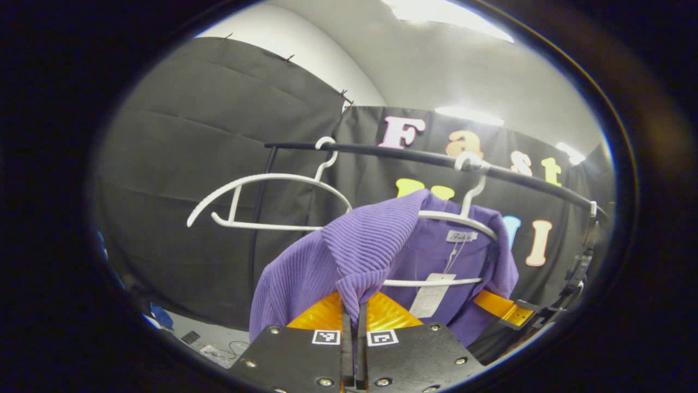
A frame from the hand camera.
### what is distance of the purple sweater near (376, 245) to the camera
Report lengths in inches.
~4.8 inches

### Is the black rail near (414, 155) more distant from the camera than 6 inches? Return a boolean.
true

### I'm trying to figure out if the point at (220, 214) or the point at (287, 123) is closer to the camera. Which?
the point at (220, 214)

